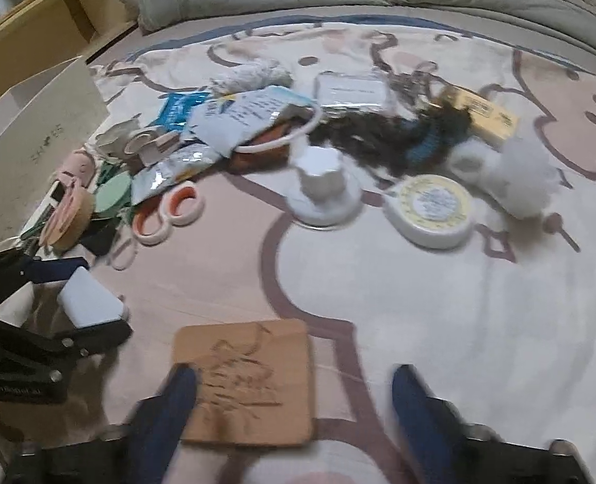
Q1. Pixel (x=295, y=107) is how far from pixel (x=355, y=411)? Report lengths in centimetres.
A1. 20.8 centimetres

Q2. Please determine whether pixel (x=145, y=324) is closer to the camera than pixel (x=319, y=115).
A2. yep

Q3. Could you estimate how much farther pixel (x=295, y=107) is from the camera than pixel (x=355, y=411)? Report lengths in centimetres.
A3. 10.7 centimetres

Q4. How far are pixel (x=485, y=189) and pixel (x=330, y=134) from each other? Report lengths in centimetres.
A4. 11.1 centimetres

Q5. Could you estimate how far pixel (x=485, y=189) is from the camera? Report lengths in centimetres.
A5. 15.9 centimetres

Q6. Compute the depth of pixel (x=259, y=109) in camera coordinates. Report lengths in centimetres.
A6. 23.1 centimetres

